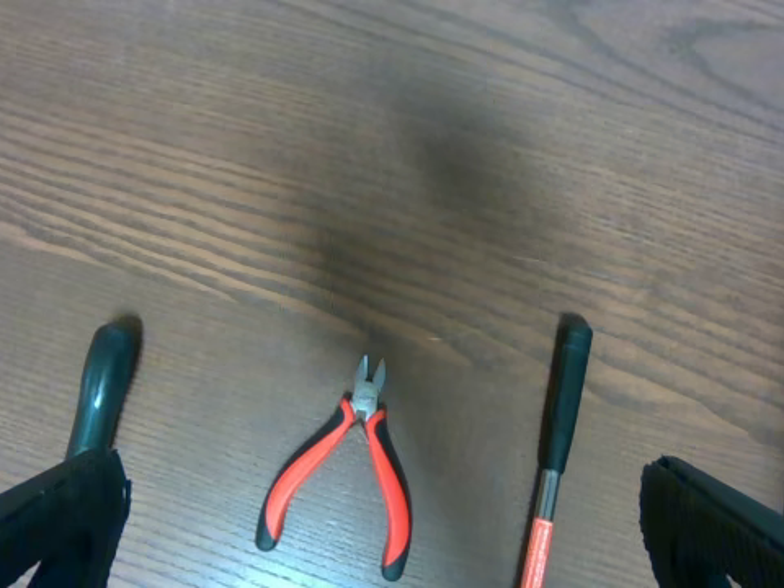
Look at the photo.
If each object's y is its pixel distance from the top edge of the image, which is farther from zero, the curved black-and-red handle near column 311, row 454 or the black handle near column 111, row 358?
the curved black-and-red handle

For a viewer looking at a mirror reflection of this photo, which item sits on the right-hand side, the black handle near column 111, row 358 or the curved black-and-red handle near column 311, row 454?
the black handle

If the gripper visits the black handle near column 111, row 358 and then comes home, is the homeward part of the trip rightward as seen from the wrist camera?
yes

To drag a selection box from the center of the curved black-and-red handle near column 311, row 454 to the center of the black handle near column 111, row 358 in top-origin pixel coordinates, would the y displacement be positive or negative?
negative

